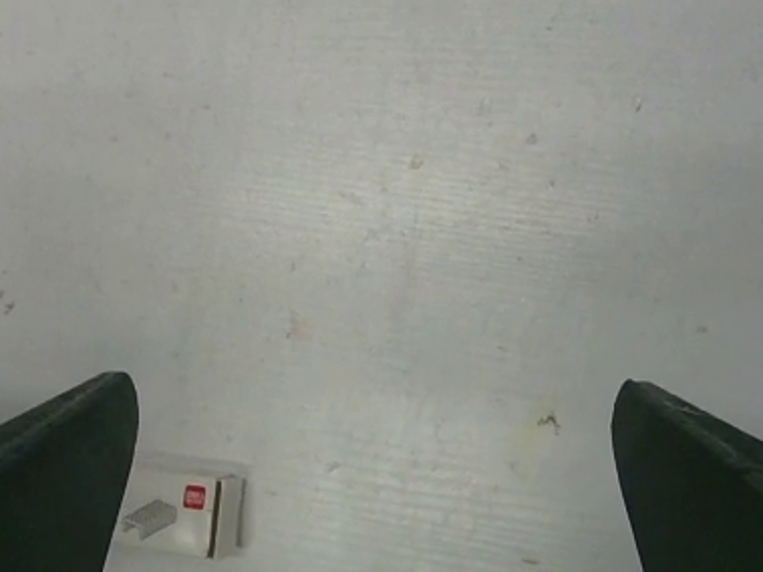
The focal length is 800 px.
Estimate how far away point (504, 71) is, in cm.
28.9
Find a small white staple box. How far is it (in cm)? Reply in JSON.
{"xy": [176, 510], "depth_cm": 29.4}
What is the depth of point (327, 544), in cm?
29.8
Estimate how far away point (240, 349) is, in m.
0.310
